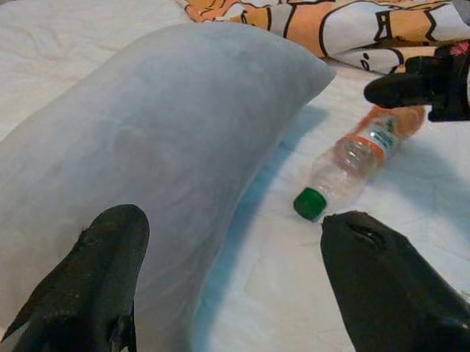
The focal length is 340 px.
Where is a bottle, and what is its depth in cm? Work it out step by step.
Location: (343, 169)
Edges: (340, 139), (374, 173)
Apparent size = sqrt((374 - 340)**2 + (173 - 139)**2) = 48 px
Physical size ~ 5.1 cm
Depth = focal length * physical size / apparent size = 340 * 5.1 / 48 = 36.1 cm
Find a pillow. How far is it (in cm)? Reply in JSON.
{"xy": [167, 131], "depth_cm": 23.6}
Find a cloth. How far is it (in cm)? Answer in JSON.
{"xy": [373, 34], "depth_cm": 47.7}
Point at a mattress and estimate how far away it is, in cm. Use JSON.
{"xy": [271, 337], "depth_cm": 28.2}
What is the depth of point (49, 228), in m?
0.20
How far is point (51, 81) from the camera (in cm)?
57.0
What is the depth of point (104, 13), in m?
0.74
